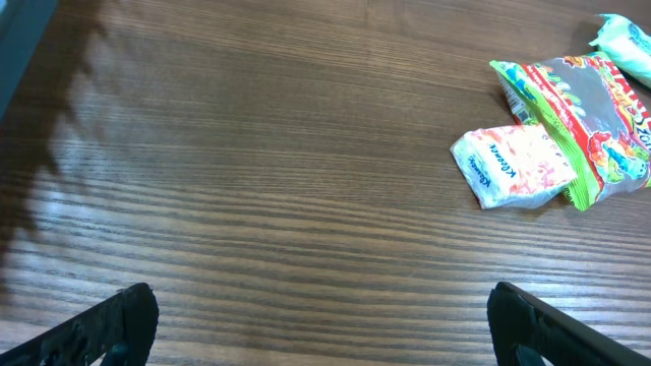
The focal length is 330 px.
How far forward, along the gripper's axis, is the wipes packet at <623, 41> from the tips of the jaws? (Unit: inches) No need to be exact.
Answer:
11 inches
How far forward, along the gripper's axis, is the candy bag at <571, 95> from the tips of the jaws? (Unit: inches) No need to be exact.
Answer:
7 inches
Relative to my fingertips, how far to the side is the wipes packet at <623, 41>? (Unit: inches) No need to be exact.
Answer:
12 inches right
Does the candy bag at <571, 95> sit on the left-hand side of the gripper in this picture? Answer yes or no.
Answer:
No
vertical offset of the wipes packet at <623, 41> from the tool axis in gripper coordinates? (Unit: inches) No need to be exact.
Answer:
2 inches up
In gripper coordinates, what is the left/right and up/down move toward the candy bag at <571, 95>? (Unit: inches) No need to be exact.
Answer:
7 inches right, then 1 inch up
